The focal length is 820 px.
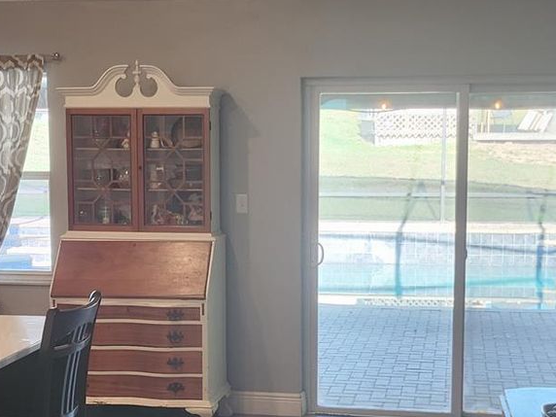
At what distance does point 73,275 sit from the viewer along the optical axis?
4582 millimetres

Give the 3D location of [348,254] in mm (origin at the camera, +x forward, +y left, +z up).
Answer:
(4931, -426, -277)

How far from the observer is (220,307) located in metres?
4.75

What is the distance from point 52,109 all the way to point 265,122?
1.33 meters

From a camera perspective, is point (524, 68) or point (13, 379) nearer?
point (13, 379)

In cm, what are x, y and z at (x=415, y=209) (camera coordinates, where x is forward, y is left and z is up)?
(483, -81, -1)

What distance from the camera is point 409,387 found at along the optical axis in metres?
4.91

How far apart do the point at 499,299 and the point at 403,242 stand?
65cm

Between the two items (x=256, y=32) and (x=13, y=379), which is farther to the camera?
(x=256, y=32)

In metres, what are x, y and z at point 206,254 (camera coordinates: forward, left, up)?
(4.58, 0.40, -0.26)

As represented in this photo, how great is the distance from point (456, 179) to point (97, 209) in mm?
2099

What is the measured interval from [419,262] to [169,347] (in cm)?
155

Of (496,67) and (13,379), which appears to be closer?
(13,379)

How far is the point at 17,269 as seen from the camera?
5170 mm

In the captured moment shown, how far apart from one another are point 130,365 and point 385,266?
1.61 m

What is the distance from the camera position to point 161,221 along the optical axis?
15.5 feet

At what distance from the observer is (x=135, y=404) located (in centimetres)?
448

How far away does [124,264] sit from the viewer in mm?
4577

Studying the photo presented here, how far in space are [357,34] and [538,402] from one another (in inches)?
90.4

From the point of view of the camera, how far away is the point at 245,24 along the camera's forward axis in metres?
4.83

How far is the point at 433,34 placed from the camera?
467 cm
